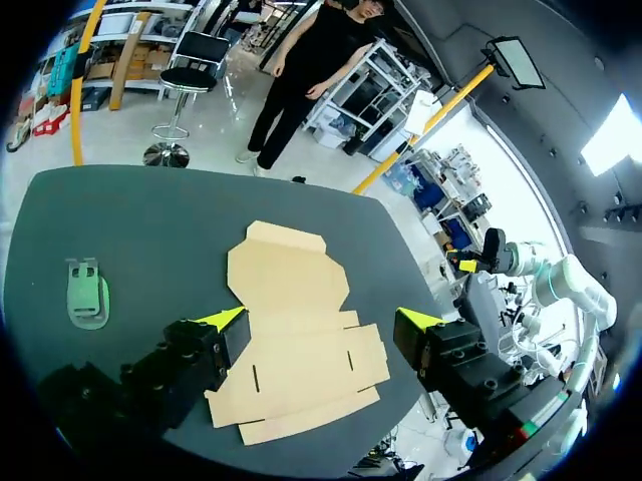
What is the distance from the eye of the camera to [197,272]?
0.284 m

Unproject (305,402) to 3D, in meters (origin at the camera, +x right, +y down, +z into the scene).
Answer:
(-0.028, 0.268, 0.260)

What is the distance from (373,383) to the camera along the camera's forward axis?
352mm

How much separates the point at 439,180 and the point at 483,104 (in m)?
2.197

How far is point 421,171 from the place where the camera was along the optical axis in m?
4.172

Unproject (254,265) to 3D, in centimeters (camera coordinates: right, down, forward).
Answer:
(-12.0, 5.3, 35.6)

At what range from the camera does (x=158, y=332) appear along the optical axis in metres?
0.197

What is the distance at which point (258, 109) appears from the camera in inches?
95.78

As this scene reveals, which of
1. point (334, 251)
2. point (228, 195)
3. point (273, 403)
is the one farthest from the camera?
point (334, 251)

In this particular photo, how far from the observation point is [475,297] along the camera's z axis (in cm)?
119.0

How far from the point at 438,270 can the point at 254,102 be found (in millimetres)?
3252

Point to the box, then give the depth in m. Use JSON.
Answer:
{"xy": [286, 272], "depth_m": 0.390}

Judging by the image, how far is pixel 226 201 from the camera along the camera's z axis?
0.392m

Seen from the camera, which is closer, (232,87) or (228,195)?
(228,195)

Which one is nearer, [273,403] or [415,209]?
[273,403]

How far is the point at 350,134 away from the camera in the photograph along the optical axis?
3.093m

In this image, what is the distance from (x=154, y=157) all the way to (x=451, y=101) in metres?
1.831

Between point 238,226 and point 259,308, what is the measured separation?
0.159 metres
